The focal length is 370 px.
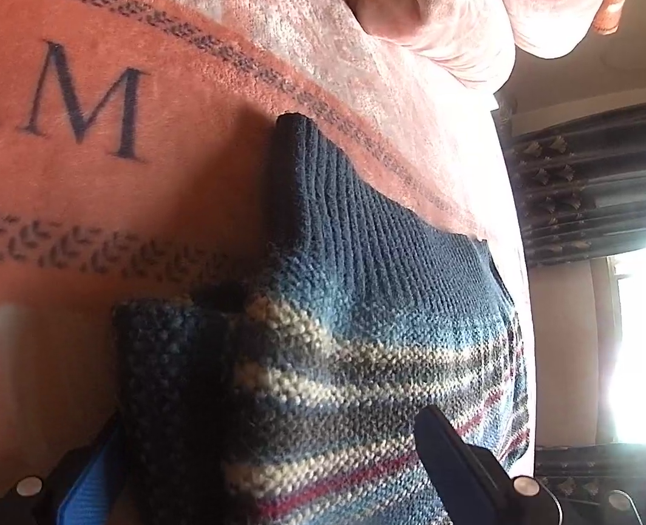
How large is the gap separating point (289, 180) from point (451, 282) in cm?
15.9

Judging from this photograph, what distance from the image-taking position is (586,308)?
2.126 meters

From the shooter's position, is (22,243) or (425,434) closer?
(22,243)

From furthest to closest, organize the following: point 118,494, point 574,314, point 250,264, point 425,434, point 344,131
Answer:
1. point 574,314
2. point 344,131
3. point 250,264
4. point 425,434
5. point 118,494

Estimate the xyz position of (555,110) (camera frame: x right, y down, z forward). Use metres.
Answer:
(1.845, -1.249, 2.338)

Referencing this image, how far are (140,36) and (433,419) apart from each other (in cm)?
17.7

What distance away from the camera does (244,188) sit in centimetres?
15.0

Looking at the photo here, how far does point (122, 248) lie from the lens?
10.4 cm

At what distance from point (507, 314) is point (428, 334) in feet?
0.849

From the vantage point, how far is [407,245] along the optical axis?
21.6 cm

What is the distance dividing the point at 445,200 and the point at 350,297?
0.910 feet

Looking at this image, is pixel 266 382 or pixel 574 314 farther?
pixel 574 314

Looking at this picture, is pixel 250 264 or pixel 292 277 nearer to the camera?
pixel 292 277

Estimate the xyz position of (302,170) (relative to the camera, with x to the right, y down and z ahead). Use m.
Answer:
(-0.008, -0.038, 0.150)

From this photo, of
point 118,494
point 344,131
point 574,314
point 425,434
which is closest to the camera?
point 118,494

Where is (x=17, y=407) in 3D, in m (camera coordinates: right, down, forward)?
(-0.081, 0.036, 0.068)

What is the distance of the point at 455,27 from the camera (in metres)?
0.328

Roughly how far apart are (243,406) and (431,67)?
0.561 m

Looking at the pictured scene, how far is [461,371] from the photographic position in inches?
8.61

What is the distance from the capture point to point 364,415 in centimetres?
14.3

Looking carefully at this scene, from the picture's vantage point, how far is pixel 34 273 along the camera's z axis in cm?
8.0

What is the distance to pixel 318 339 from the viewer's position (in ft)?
0.391

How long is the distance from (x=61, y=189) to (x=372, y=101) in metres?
0.243
